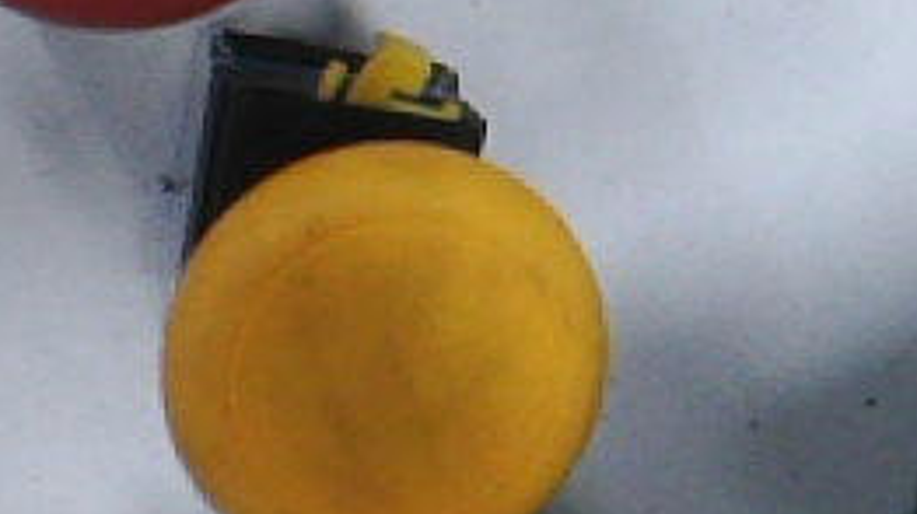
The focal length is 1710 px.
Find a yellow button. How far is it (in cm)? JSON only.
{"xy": [386, 344], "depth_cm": 14.3}
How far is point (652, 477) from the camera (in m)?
0.232
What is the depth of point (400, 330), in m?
0.143
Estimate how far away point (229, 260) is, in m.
0.141
